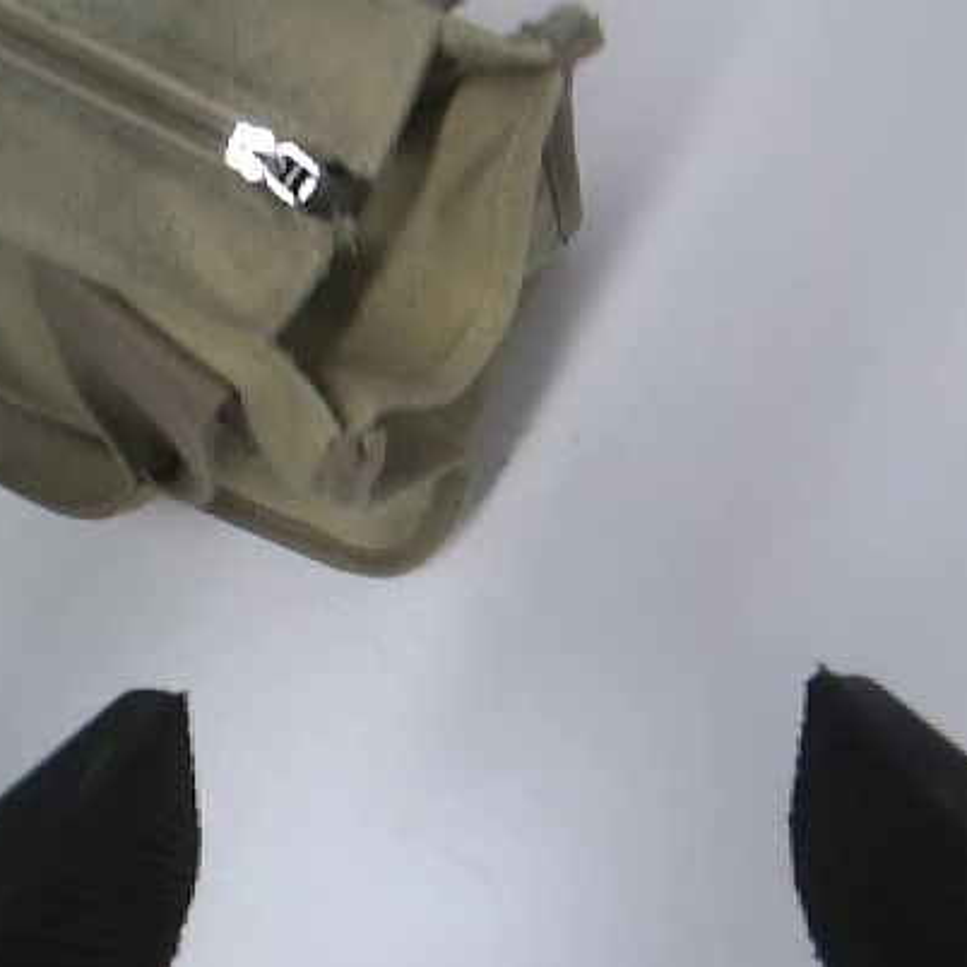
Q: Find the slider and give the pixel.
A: <273, 164>
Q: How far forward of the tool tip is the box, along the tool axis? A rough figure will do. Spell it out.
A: Not in view.
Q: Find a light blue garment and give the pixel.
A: Can't see any light blue garment.
